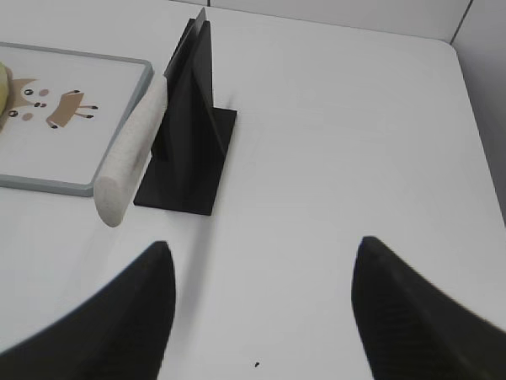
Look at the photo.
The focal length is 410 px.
Input: Along the tool's pointing axis, how far past the tip is the handle seen at 130,155?
Output: That'd be 0.147 m.
Input: How far laterally do the gripper fingers have to travel to be aligned with the handle seen at 130,155?
Output: 0.082 m left, roughly.
